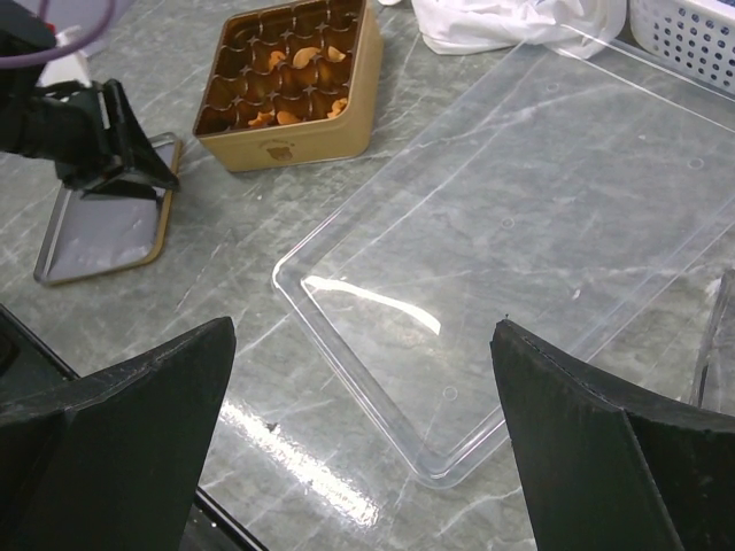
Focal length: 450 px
tool tip to the white bag at pixel (457,28) along axis:
41 centimetres
sideways offset of the tray at pixel (559,194) from fingertips:
right: 16 centimetres
sideways offset of the white bag at pixel (457,28) from fingertips:
right: 9 centimetres
the tray at pixel (559,194) z-depth:
38 centimetres
